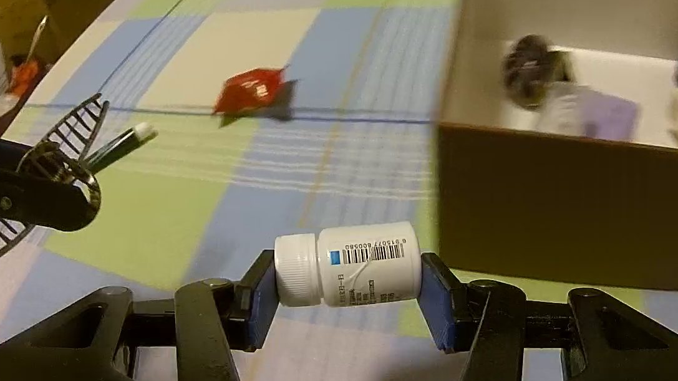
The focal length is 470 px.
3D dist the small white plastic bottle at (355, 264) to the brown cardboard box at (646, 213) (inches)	5.9
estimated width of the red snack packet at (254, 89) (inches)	1.3
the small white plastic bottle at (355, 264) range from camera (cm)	12.9
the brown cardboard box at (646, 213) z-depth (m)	0.187
